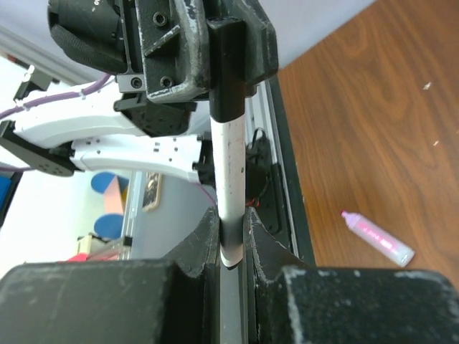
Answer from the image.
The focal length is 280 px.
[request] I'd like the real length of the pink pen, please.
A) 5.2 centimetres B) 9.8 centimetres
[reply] B)
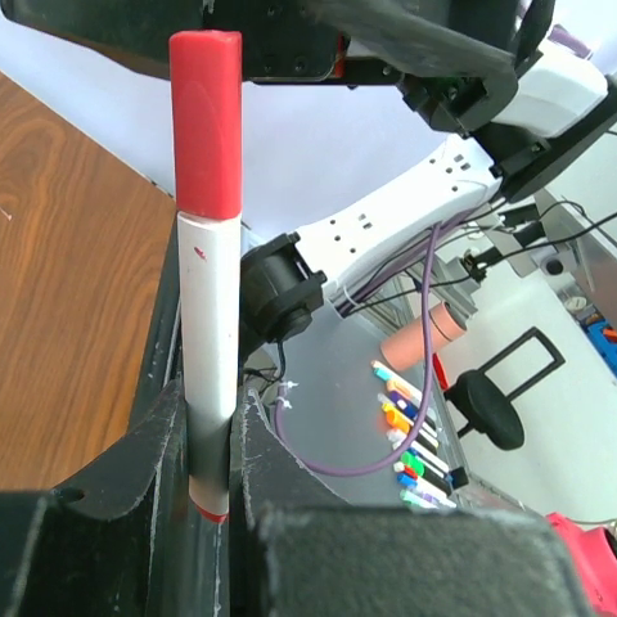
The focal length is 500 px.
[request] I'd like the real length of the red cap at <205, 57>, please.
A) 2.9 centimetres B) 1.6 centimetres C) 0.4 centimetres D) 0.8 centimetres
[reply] A)
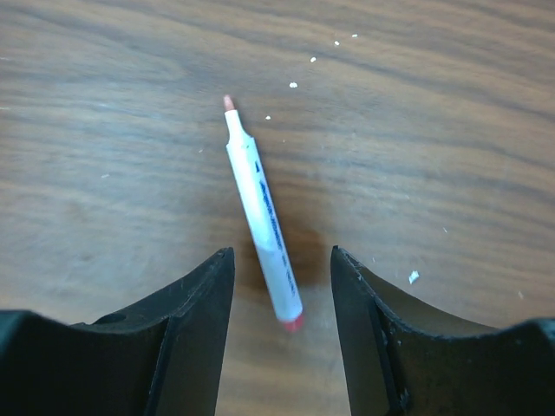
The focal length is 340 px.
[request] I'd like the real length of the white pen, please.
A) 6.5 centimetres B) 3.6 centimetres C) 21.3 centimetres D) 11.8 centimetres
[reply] D)
